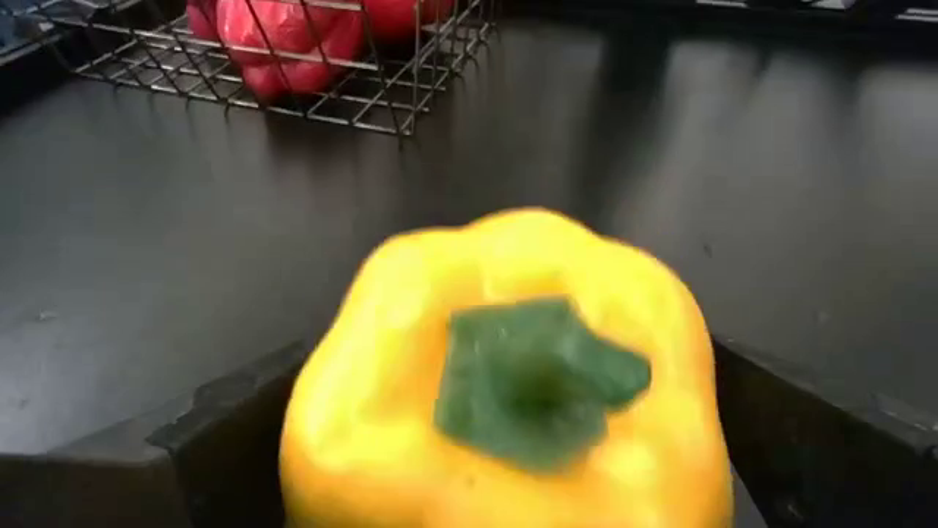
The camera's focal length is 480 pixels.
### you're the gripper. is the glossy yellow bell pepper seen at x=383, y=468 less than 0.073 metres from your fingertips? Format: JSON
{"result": true}

